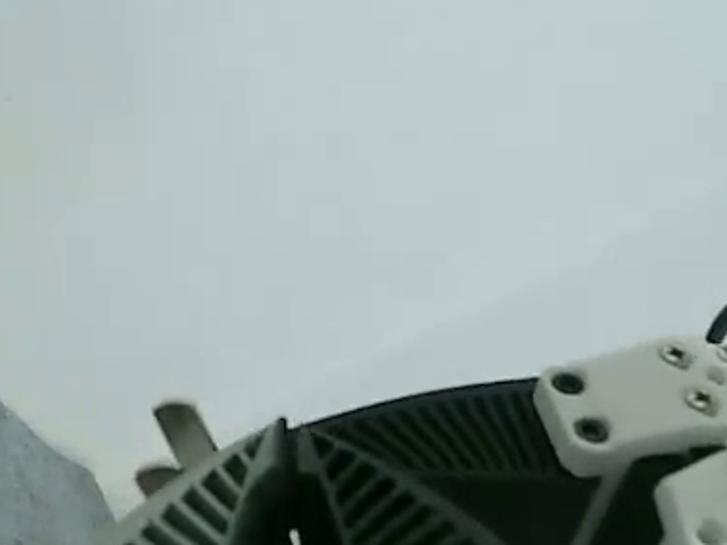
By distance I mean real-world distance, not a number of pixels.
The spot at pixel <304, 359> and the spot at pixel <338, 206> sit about nineteen centimetres from each other.
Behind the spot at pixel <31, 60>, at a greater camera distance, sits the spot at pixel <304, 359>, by thirty-one centimetres.
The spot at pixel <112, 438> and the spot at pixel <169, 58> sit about thirty-eight centimetres from each other.
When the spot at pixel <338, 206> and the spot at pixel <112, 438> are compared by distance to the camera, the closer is the spot at pixel <338, 206>.
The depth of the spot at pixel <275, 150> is fifty-seven centimetres.
